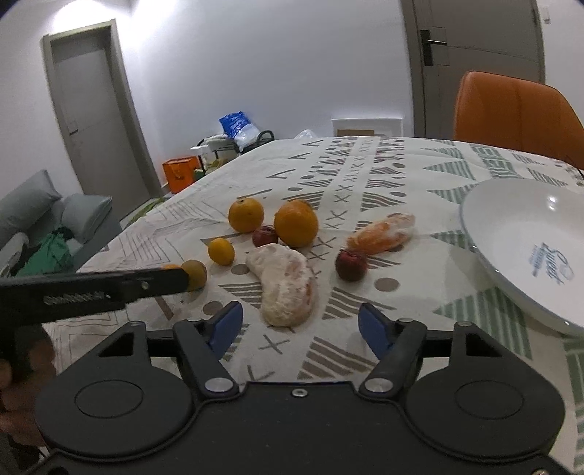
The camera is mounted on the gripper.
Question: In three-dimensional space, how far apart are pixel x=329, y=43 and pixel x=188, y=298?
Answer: 175.7 centimetres

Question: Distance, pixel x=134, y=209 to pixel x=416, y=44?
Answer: 280.7 centimetres

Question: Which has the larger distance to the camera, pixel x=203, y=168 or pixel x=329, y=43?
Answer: pixel x=203, y=168

